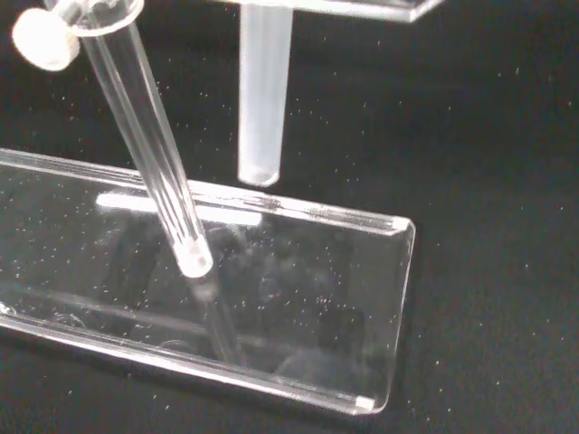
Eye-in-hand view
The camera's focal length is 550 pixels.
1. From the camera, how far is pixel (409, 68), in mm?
Its depth is about 353 mm.
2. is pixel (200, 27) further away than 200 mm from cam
yes
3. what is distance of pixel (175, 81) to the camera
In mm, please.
Somewhere near 356 mm.
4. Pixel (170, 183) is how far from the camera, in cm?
21 cm.
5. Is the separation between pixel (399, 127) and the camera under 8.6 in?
no
